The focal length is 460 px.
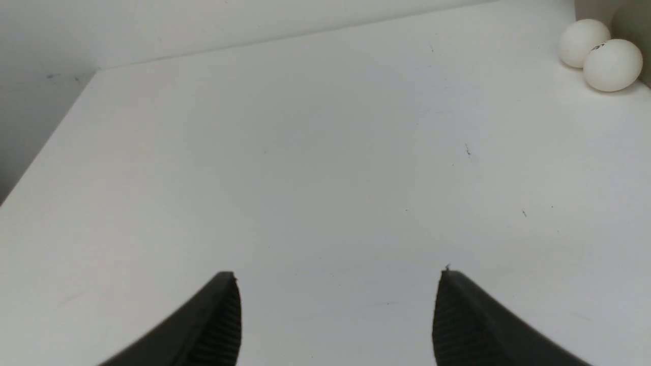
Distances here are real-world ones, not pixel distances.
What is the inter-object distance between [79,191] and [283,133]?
0.603 ft

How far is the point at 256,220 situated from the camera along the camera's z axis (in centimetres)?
33.8

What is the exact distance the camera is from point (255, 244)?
320 mm

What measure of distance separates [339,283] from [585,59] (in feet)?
0.955

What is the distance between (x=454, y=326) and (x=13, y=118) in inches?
28.88

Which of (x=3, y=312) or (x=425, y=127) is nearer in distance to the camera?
(x=3, y=312)

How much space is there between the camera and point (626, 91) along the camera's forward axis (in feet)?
1.231

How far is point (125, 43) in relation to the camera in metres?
0.572

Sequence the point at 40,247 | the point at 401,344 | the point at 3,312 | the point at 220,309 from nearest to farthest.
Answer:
the point at 220,309 < the point at 401,344 < the point at 3,312 < the point at 40,247

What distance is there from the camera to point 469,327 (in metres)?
0.093

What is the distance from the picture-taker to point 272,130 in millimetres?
420

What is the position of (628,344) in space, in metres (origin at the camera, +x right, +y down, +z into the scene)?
(0.151, 0.078, 0.231)

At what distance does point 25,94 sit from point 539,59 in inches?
24.96

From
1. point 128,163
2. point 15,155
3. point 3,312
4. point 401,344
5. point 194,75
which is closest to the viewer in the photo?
point 401,344

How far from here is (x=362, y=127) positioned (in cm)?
40.0

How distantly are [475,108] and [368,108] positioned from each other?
0.304ft

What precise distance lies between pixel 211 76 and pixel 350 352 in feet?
1.231

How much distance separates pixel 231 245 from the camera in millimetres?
324

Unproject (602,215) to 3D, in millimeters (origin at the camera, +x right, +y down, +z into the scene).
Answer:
(173, 17, 290)

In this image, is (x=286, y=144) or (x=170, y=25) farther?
(x=170, y=25)

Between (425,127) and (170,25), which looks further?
(170,25)

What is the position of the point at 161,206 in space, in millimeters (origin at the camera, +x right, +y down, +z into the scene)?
(-133, 14, 368)

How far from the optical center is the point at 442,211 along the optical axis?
314mm
